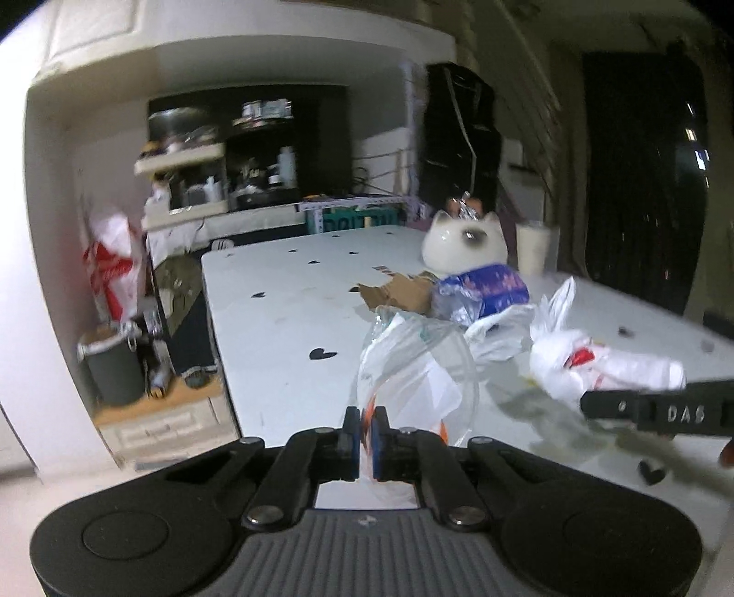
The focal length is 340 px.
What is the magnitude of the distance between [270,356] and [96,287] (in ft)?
4.532

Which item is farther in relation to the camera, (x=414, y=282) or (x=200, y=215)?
(x=200, y=215)

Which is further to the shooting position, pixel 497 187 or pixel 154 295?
pixel 497 187

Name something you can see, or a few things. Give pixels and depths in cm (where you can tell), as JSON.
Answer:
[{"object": "clear plastic bag", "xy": [414, 377]}, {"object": "white table", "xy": [284, 330], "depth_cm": 43.3}, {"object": "grey bin", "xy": [113, 367], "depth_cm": 96.8}, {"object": "red-white bag", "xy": [113, 271], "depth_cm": 102.9}]

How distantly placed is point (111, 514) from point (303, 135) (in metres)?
1.633

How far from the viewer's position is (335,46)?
0.906 meters

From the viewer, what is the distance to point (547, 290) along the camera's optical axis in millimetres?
551

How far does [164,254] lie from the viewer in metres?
0.992

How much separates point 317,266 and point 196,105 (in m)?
1.077

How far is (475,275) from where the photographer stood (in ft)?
1.353

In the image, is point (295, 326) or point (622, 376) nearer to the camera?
point (622, 376)

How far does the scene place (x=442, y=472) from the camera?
77mm

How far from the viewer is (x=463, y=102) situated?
112.7 centimetres

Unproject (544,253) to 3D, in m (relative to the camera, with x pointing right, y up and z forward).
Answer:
(0.358, 0.164, 0.608)

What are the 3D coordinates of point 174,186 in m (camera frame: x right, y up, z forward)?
(-0.647, 0.500, 0.944)

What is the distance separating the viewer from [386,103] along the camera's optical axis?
1.185 meters

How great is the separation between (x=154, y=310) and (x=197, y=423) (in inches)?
18.30

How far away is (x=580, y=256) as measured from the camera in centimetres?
222.4
